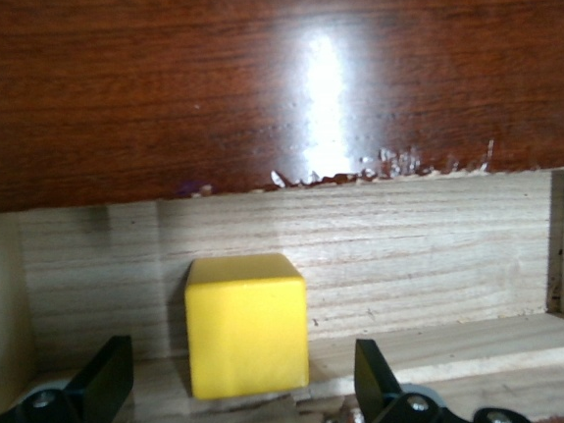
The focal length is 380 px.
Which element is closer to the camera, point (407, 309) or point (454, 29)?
point (454, 29)

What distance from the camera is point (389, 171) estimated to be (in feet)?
0.385

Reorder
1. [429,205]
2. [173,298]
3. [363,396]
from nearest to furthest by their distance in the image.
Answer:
[363,396] → [173,298] → [429,205]

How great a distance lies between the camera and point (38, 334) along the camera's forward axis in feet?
0.596

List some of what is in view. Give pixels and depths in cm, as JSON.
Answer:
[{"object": "yellow block", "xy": [246, 327], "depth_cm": 15.1}]

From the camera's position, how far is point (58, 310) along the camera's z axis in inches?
7.17

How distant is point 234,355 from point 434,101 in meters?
0.118

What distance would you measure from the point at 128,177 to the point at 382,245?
0.145m

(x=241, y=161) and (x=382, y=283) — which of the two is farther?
(x=382, y=283)

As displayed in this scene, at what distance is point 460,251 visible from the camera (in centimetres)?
21.7

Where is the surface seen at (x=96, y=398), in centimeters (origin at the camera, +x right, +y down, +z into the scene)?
(-5.8, 5.9, 11.8)

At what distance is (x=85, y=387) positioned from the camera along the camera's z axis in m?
0.112

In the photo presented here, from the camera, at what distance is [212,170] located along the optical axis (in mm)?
108

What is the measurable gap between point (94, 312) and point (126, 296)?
0.67 inches

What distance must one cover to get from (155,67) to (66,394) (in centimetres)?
9.8

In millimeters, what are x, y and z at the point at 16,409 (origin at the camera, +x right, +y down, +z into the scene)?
(-72, 54, 101)

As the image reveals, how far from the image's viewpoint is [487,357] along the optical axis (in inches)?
7.36

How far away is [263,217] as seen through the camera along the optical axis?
195 mm
